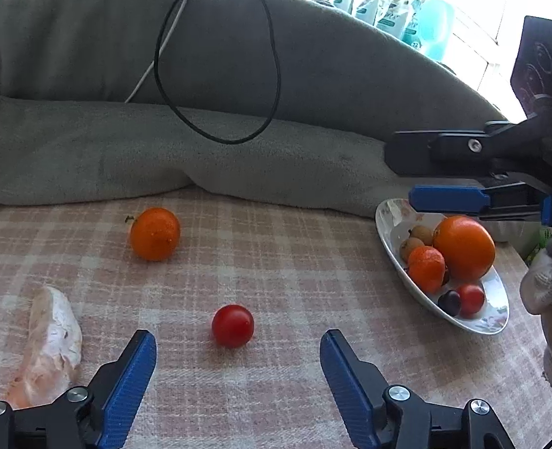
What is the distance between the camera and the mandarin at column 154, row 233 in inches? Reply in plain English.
The mandarin at column 154, row 233 sits 7.1 inches from the camera.
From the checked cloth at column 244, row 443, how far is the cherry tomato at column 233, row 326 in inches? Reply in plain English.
The real-world distance between the checked cloth at column 244, row 443 and the cherry tomato at column 233, row 326 is approximately 2.5 inches.
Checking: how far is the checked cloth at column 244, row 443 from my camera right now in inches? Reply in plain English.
Relative to the camera, the checked cloth at column 244, row 443 sits at a depth of 4.7 inches.
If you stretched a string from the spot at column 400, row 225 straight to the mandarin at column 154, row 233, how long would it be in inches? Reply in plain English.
The vector from the spot at column 400, row 225 to the mandarin at column 154, row 233 has a length of 9.5 inches.
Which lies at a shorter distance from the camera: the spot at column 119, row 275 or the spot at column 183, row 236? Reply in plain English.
Between the spot at column 183, row 236 and the spot at column 119, row 275, the nearer to the camera turns out to be the spot at column 119, row 275.
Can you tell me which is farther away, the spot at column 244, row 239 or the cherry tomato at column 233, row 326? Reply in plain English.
Of the spot at column 244, row 239 and the cherry tomato at column 233, row 326, the more remote from the camera is the spot at column 244, row 239.
